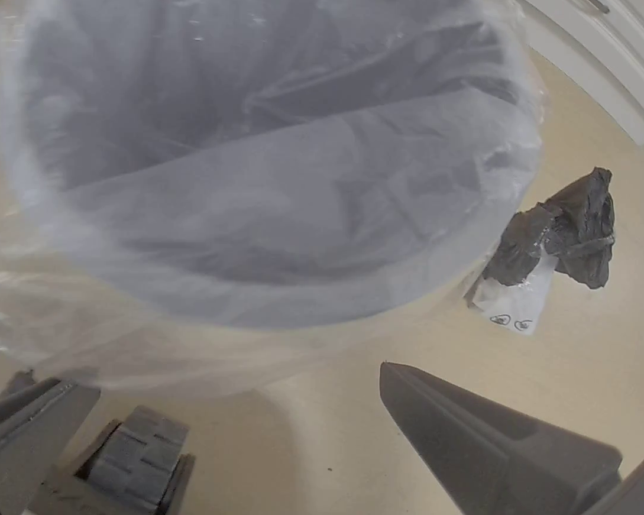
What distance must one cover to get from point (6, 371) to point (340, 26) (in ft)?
1.512

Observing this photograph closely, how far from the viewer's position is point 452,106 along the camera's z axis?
0.414 feet

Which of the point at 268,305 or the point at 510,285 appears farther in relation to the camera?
the point at 510,285

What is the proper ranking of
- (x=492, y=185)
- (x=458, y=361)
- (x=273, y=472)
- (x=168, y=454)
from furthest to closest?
(x=458, y=361)
(x=273, y=472)
(x=168, y=454)
(x=492, y=185)

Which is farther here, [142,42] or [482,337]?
[482,337]

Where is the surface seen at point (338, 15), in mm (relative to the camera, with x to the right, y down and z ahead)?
(17, -132, 144)

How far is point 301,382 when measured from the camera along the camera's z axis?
0.313m

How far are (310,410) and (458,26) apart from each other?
1.096ft

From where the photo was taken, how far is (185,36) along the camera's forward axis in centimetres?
14.0

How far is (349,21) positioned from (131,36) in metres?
0.123

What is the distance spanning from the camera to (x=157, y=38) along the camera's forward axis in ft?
0.431

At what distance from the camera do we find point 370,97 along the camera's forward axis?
0.164 meters

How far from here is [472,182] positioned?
110 mm

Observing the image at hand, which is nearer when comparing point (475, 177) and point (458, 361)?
point (475, 177)

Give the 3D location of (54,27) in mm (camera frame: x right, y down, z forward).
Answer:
(-111, -101, 76)

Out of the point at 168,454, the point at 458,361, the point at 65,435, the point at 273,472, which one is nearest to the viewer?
the point at 65,435

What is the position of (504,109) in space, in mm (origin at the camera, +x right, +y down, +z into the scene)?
(79, -57, 115)

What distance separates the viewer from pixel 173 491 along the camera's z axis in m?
0.170

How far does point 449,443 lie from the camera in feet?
0.230

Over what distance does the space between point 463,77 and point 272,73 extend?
0.110m

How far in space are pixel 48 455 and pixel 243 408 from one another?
262mm

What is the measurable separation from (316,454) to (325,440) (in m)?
0.018

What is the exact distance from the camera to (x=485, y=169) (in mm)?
112
